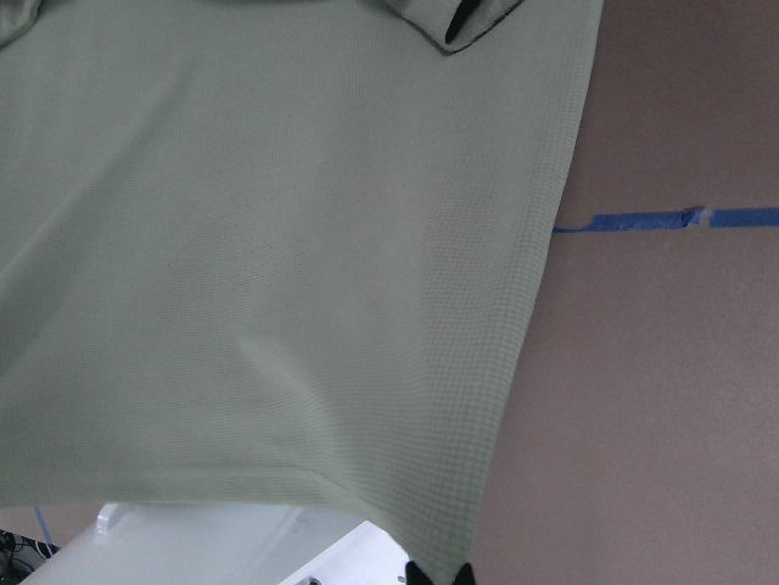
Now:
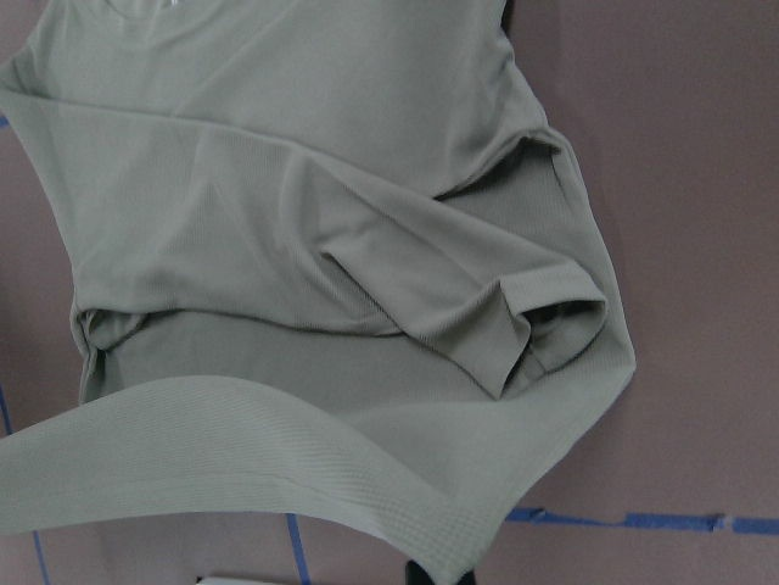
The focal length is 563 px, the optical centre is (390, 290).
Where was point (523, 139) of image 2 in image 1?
out of view
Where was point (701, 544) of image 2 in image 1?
[671, 244]
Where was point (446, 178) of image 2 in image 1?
out of view
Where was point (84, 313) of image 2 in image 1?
out of view
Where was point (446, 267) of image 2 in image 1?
out of view
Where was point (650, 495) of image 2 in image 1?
[622, 191]
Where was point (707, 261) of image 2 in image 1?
out of view
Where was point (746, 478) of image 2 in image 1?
[736, 162]
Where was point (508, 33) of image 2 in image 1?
out of view
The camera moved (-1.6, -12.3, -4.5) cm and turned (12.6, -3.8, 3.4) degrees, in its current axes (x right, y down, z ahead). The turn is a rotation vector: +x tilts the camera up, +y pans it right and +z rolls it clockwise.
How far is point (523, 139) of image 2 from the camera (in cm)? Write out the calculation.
Same point in image 1: out of view, so can't triangulate
Estimated depth ≈ 34.9 cm
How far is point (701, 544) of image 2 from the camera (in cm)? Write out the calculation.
Same point in image 1: (671, 244)
Lens distortion: small
With the camera's turn undone = (671, 244) rotated by (-12.6, 3.8, -3.4) degrees = (721, 350)
Disparity in y = 350 - 544 = -194 px
Pixels from centre = 350 - 290 = 60 px
Depth = (focal length * move down - pixels from centre * move ahead) / disparity = (563 * (-12.3) - 60 * (-4.5)) / (-194) = (-6924.9 - (-270)) / (-194) = -6654.9 / (-194) = 34.3 cm
